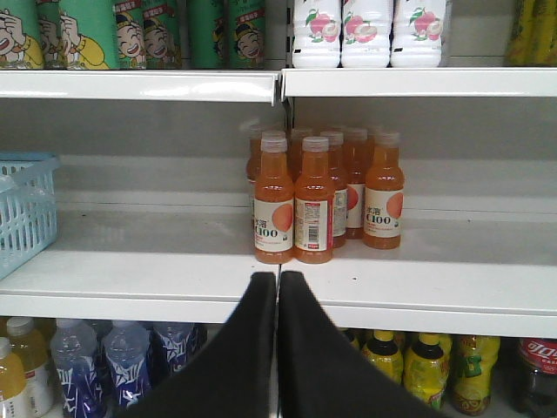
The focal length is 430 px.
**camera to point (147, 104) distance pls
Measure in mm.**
Approx. 863 mm

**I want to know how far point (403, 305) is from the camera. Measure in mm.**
Approx. 569 mm

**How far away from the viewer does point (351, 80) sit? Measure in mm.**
Approx. 474 mm

